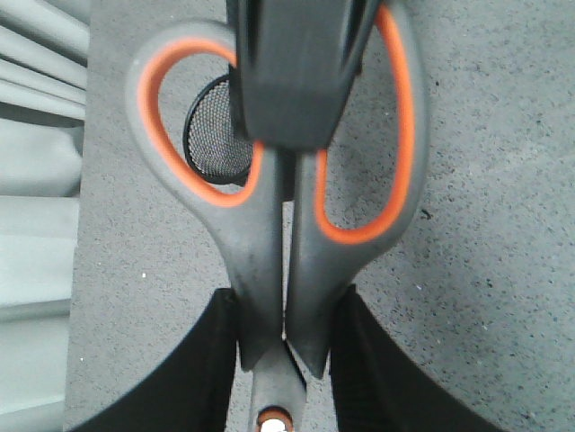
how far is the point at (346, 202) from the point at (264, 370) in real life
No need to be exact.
~27 centimetres.
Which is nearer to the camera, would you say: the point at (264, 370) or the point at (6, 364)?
The point at (264, 370).
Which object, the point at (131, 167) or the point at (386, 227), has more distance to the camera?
The point at (131, 167).
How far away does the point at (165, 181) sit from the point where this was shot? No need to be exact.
~10 centimetres.
